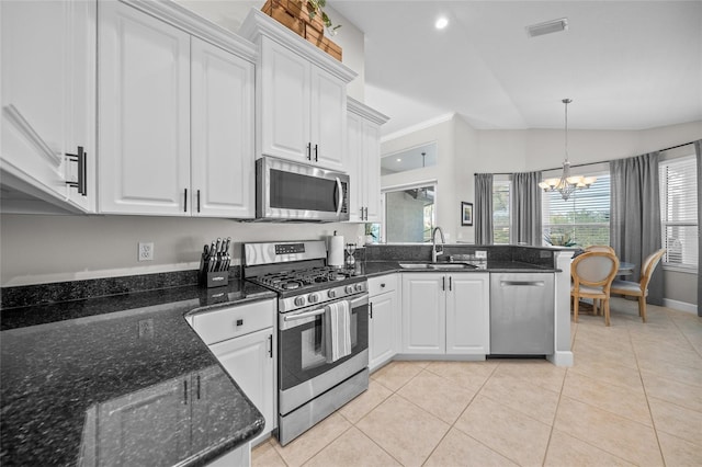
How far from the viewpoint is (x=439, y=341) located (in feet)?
8.57

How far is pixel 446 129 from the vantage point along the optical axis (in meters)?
4.95

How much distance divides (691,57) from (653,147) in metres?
2.26

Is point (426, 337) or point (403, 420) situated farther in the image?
point (426, 337)

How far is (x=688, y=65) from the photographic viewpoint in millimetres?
3207

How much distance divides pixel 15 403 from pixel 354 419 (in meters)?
1.72

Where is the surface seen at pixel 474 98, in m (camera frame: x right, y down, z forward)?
(1.94, -2.12, 4.34)

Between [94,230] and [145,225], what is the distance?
23cm

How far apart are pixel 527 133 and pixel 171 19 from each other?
6.15m

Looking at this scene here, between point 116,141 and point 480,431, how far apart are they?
263 cm

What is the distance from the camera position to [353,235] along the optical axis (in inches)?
120

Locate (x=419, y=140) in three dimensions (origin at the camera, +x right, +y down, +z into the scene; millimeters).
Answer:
(1346, -1819, 5438)

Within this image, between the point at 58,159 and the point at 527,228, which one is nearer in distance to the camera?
the point at 58,159

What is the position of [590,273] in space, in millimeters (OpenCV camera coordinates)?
(3160, 528, 3652)

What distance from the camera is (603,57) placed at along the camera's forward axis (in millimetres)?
3189

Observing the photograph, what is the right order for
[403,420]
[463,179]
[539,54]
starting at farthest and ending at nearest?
1. [463,179]
2. [539,54]
3. [403,420]

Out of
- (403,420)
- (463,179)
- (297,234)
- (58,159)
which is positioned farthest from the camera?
(463,179)

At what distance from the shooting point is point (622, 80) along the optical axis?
3607mm

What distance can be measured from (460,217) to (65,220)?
5.01m

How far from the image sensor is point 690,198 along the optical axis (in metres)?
4.32

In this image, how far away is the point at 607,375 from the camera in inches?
94.6

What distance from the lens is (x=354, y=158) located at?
2688mm

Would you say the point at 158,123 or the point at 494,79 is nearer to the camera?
the point at 158,123
